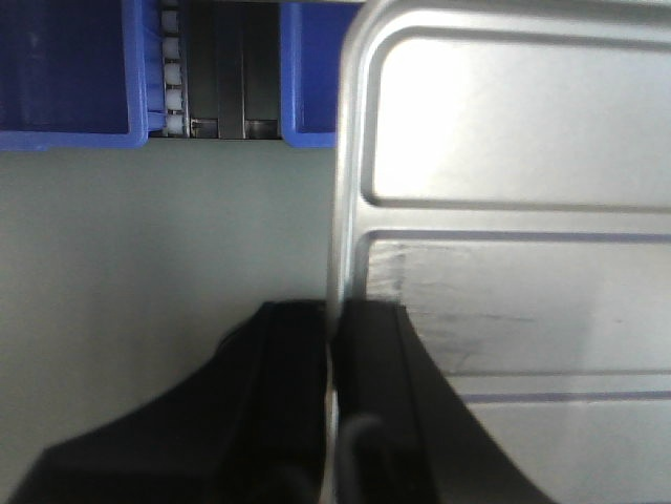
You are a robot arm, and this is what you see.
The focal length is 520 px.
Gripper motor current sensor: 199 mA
**Question:** Is the distance from the camera to the spot at pixel 452,403 greater than the distance to the spot at pixel 380,234? (Y/N)
**Answer:** N

**Question:** Report the depth value at the spot at pixel 35,353. Roughly is fine. Reply in plain English.
**Answer:** In this image, the depth of the spot at pixel 35,353 is roughly 36 in.

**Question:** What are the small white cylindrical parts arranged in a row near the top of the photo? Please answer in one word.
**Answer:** Rollers.

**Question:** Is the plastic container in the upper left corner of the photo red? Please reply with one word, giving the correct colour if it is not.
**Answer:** Blue.

**Question:** Looking at this photo, what's the depth of the silver tray @ 504,158? Roughly is fine. Reply in plain English.
**Answer:** Seen from the camera, the silver tray @ 504,158 lies at a depth of 5 in.

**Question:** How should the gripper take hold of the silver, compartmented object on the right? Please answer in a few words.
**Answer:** Grip it by its raised rim.

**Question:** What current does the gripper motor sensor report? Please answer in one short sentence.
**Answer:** The gripper motor current sensor reports 199 mA.

**Question:** How much depth separates the spot at pixel 344,86 from the spot at pixel 139,284? Roughly is fine. Reply in plain English.
**Answer:** The range offset of the spot at pixel 139,284 beyond the spot at pixel 344,86 is 31 in.

